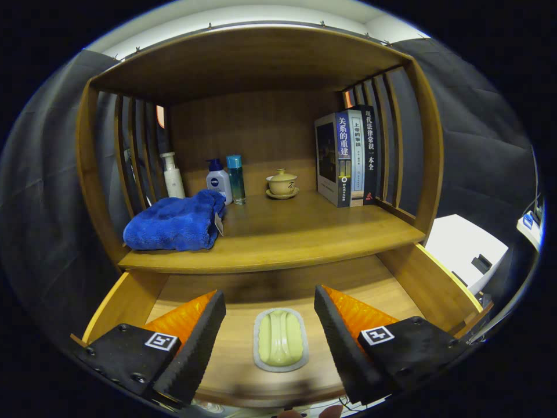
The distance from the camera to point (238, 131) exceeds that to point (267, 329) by 28 cm.
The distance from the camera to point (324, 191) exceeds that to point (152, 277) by 21 cm.
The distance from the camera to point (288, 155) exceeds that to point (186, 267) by 32 cm.
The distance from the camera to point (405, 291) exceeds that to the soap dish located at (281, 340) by 6 cm.
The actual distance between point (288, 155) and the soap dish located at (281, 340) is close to 53 cm.
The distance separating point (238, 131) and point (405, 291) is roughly 64 cm.
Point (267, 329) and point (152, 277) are 26 cm apart.
